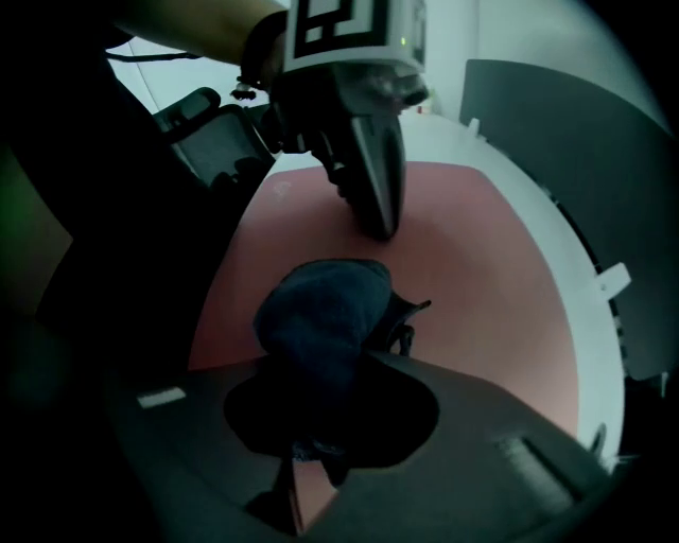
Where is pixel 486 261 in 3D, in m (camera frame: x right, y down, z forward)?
(0.143, -0.007, 0.124)

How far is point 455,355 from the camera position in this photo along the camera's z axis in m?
0.09

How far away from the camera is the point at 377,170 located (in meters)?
0.10

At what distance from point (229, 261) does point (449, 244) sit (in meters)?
0.25

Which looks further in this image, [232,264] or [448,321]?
[232,264]

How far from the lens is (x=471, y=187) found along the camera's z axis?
18.5 cm

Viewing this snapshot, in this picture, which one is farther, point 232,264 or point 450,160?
point 450,160

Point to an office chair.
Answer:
[202,139]

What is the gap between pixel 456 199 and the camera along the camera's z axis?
0.17 metres

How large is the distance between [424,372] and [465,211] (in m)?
0.20

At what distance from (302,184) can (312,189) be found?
0.03m

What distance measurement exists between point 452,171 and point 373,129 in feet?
0.73

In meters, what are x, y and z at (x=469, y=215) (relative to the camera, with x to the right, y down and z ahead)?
(0.156, -0.063, 0.156)

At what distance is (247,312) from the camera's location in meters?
0.14

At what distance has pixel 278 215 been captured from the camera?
7.91 inches

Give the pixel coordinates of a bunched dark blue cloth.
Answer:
(319, 318)

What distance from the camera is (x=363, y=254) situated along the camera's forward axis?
15.0 centimetres

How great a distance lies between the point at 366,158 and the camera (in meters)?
0.09

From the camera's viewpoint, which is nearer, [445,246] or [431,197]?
[445,246]
